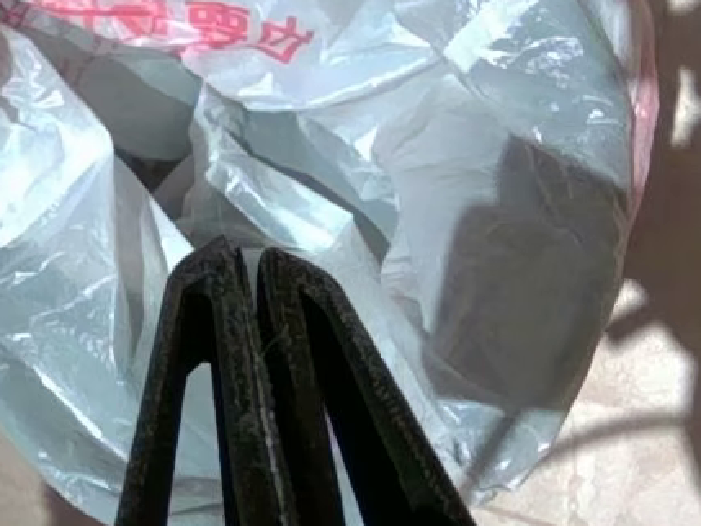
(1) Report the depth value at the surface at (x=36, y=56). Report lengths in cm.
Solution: 35.2 cm
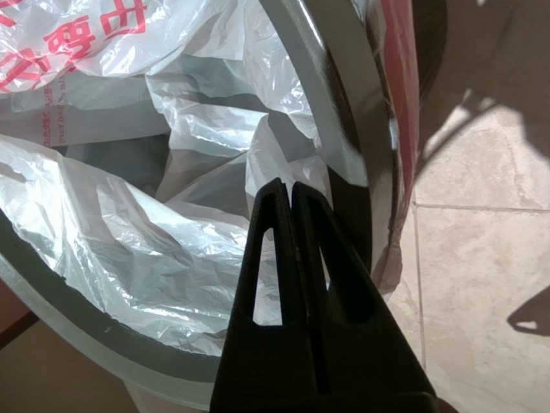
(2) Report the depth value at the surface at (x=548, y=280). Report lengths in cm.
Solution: 37.8 cm
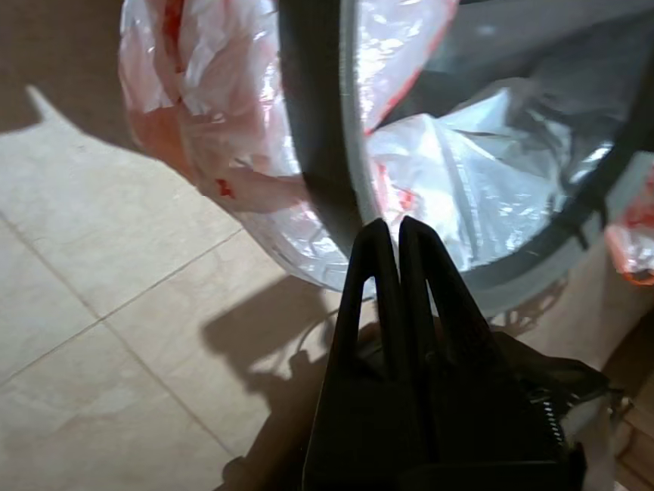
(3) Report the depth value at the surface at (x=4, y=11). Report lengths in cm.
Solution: 33.8 cm
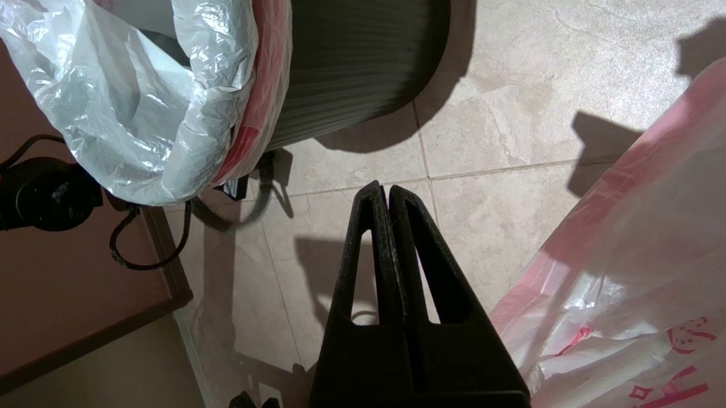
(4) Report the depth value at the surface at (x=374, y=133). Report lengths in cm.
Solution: 46.8 cm
